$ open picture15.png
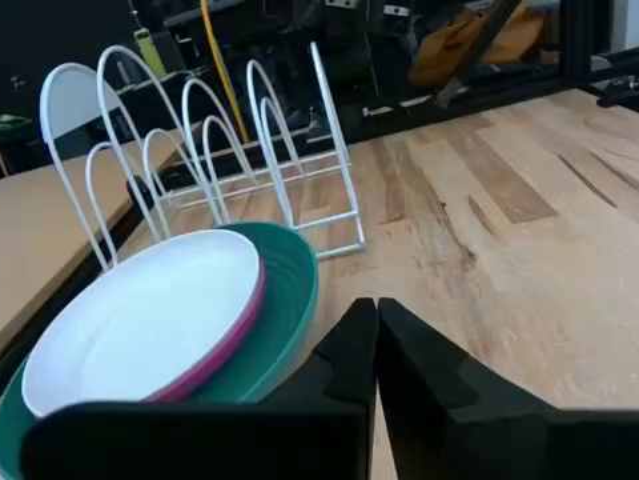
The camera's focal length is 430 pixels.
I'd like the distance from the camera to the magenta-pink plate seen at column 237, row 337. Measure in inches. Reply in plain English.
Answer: The magenta-pink plate seen at column 237, row 337 has a depth from the camera of 12 inches.
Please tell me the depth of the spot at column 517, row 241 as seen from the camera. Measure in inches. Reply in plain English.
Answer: The distance between the lens and the spot at column 517, row 241 is 16 inches.
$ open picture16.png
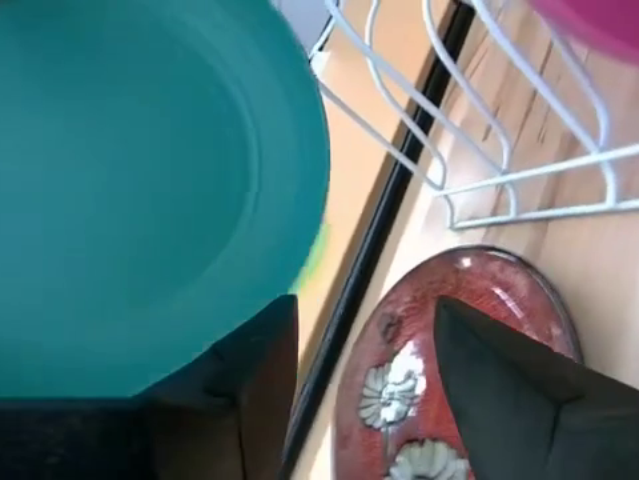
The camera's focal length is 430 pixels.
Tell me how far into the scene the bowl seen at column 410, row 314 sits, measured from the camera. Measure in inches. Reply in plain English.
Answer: From the viewpoint of this photo, the bowl seen at column 410, row 314 is 14 inches away.
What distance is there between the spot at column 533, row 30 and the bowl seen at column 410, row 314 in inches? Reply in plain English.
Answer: The vector from the spot at column 533, row 30 to the bowl seen at column 410, row 314 has a length of 12 inches.
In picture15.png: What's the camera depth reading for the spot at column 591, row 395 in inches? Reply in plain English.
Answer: The camera sees the spot at column 591, row 395 at a depth of 10 inches.
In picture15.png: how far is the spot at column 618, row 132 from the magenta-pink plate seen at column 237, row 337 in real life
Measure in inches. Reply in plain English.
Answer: A string stretched from the magenta-pink plate seen at column 237, row 337 to the spot at column 618, row 132 would measure 21 inches.
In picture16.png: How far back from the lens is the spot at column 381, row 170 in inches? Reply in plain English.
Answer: The spot at column 381, row 170 lies at roughly 23 inches from the camera.
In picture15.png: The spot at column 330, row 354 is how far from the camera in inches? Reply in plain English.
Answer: The spot at column 330, row 354 has a depth from the camera of 3 inches.
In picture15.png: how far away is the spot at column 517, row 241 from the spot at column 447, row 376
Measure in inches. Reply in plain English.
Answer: Between the spot at column 447, row 376 and the spot at column 517, row 241, the distance is 15 inches.
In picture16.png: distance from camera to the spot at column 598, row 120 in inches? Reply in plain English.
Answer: The camera depth at the spot at column 598, row 120 is 12 inches.
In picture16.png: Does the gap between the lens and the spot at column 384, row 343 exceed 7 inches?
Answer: yes
